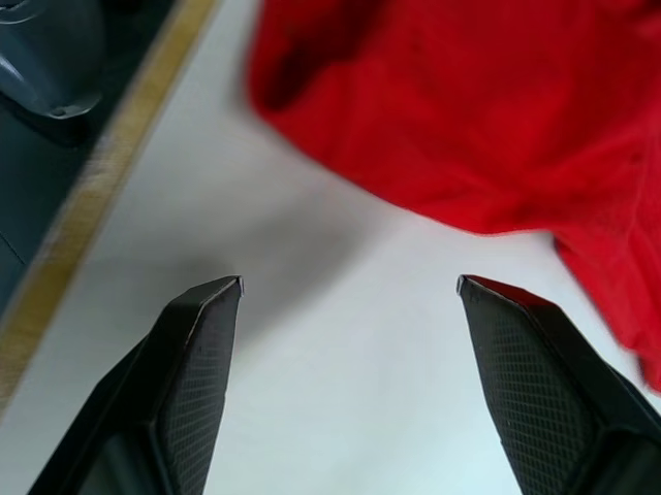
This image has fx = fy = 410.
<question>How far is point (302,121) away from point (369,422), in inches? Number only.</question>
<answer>3.8</answer>
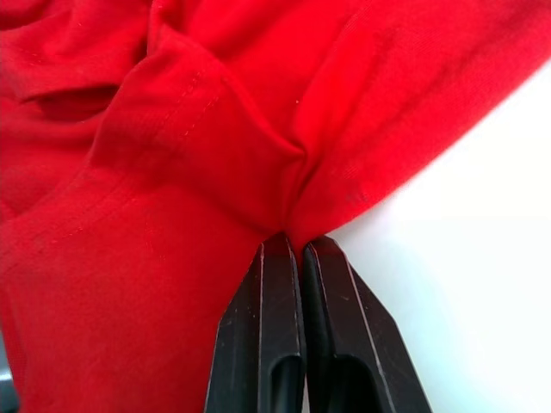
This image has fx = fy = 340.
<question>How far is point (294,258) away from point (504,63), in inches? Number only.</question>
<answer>2.6</answer>
